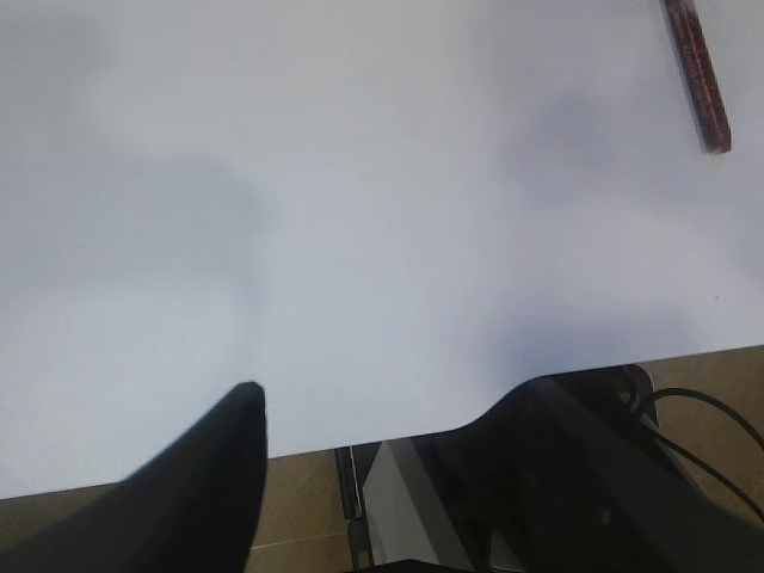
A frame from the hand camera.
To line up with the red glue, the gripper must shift right.
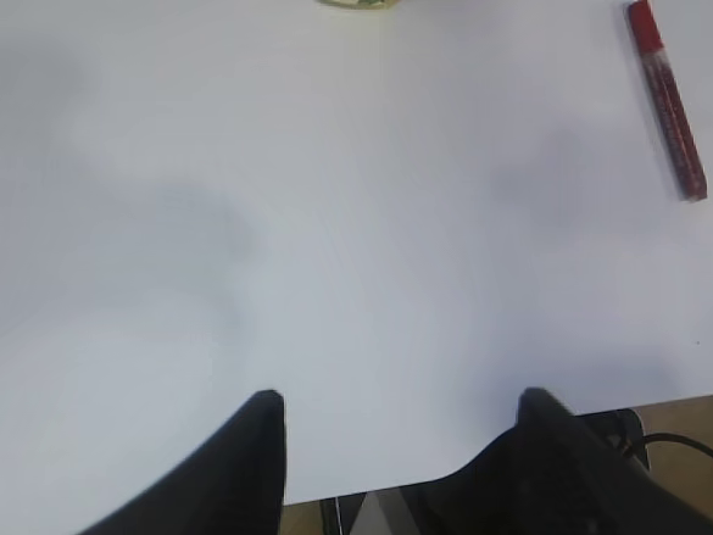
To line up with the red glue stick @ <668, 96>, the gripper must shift right.
